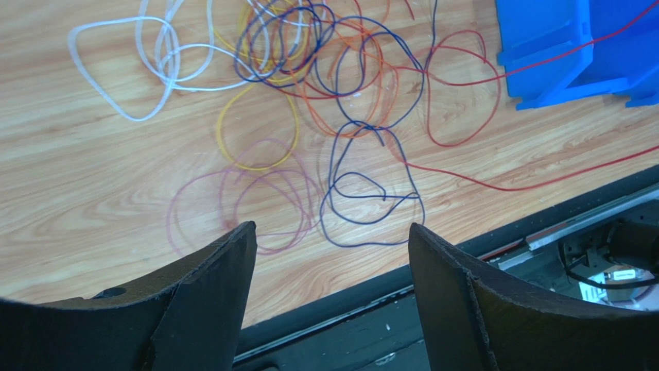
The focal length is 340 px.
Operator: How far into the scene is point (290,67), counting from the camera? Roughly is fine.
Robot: Maybe 35 cm.
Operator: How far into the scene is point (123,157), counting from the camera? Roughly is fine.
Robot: Maybe 32 cm.
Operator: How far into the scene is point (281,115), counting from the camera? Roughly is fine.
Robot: Maybe 36 cm.
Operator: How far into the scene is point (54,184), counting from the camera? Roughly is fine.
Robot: Maybe 31 cm.
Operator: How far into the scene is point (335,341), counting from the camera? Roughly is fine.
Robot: Maybe 40 cm.
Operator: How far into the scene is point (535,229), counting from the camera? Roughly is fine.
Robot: Maybe 47 cm.
